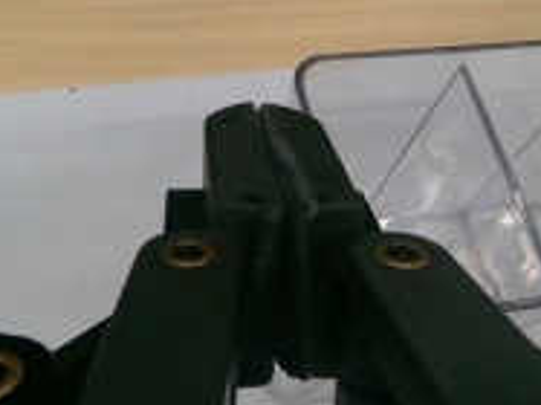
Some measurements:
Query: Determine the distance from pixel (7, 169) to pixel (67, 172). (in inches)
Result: approximately 0.9 inches
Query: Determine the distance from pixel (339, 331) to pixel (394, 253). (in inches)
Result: approximately 0.6 inches
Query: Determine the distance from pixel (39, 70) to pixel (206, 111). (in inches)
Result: approximately 3.3 inches
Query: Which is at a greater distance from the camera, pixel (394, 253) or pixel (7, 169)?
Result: pixel (7, 169)
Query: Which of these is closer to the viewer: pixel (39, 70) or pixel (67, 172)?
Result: pixel (67, 172)
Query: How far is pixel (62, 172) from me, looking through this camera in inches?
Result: approximately 9.0 inches
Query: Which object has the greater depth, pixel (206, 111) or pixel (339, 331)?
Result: pixel (206, 111)
